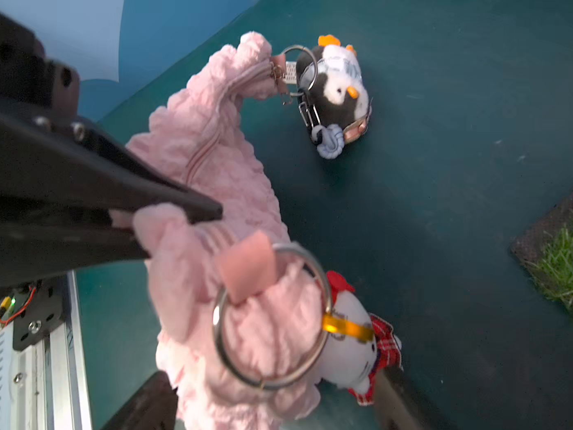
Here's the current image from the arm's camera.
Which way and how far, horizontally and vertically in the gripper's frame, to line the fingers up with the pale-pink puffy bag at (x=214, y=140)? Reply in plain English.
The in-plane displacement from the gripper axis to the pale-pink puffy bag at (x=214, y=140) amounts to 0.036 meters left and 0.058 meters up.
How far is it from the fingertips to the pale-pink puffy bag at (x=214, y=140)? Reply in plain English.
The distance from the fingertips to the pale-pink puffy bag at (x=214, y=140) is 0.145 meters.
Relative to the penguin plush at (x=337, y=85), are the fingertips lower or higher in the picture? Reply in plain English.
The fingertips are lower in the picture.
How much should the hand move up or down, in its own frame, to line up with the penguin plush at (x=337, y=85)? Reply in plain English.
In the gripper frame, the vertical correction needed to align with the penguin plush at (x=337, y=85) is 0.089 meters up.
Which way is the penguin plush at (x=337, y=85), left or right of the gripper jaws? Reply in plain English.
In this image, the penguin plush at (x=337, y=85) sits on the gripper's right.
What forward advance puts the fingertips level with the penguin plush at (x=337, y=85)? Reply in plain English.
The remaining forward travel before the fingers are even with the penguin plush at (x=337, y=85) is 0.239 meters.
